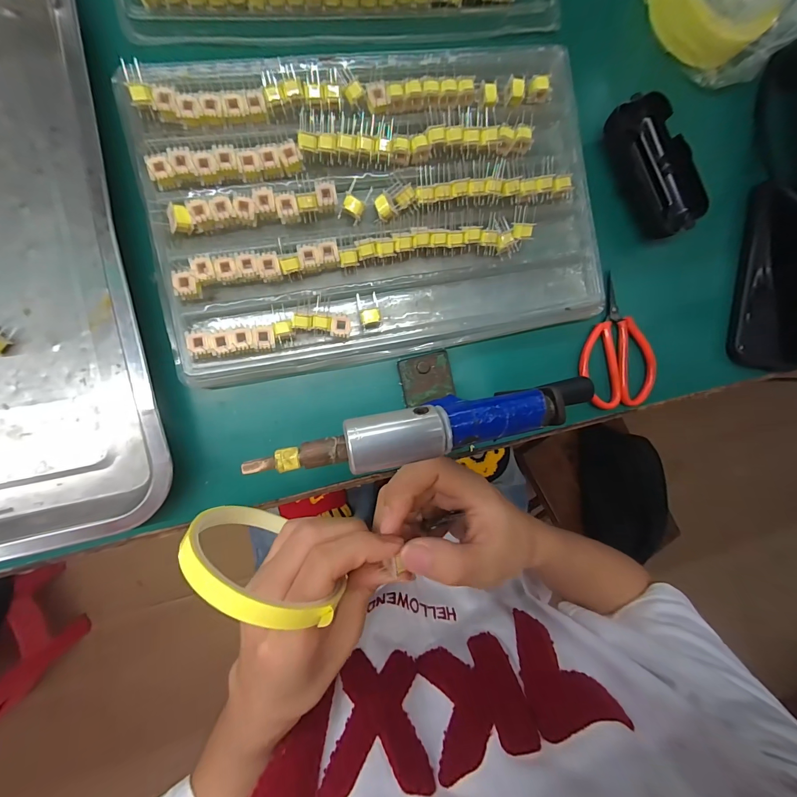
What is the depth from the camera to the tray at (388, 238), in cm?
24.7
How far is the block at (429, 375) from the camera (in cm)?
27.7
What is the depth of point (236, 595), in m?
0.176
